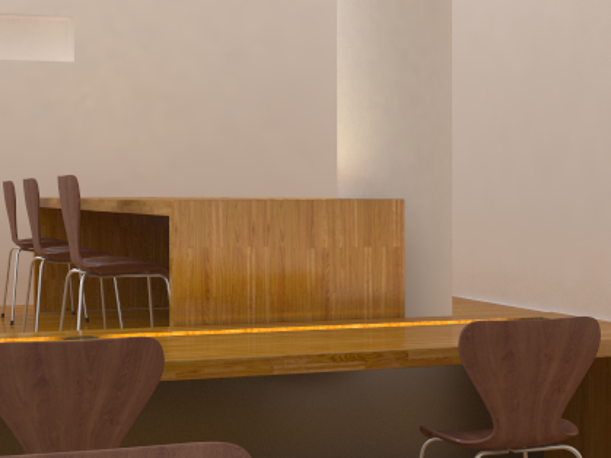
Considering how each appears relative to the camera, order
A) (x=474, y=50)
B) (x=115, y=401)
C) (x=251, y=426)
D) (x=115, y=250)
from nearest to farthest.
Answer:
(x=115, y=401)
(x=251, y=426)
(x=115, y=250)
(x=474, y=50)

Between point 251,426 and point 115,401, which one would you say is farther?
point 251,426

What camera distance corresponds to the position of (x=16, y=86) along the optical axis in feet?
24.0

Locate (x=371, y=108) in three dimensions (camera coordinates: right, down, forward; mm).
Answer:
(235, -431, 4622)

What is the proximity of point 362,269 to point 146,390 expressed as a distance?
1413mm

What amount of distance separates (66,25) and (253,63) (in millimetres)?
1118

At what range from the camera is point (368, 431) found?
13.3 ft

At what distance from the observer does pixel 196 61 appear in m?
7.65

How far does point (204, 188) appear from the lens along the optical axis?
25.2 feet

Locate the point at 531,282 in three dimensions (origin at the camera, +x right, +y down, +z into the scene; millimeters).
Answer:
(1219, 286, 6950)

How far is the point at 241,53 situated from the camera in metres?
7.74

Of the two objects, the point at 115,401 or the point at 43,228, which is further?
the point at 43,228

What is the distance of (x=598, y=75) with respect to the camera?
6295mm

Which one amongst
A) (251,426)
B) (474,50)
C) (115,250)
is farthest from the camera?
(474,50)

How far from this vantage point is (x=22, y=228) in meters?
7.34

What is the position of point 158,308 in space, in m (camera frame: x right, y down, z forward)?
(-0.80, 0.43, 7.09)

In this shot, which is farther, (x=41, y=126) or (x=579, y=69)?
(x=41, y=126)

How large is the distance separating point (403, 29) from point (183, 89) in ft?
10.6

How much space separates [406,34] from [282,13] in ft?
10.9

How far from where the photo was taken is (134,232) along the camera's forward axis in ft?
23.1

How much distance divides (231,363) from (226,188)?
463 cm

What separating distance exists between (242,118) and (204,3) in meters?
0.72

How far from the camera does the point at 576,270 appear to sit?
6514mm
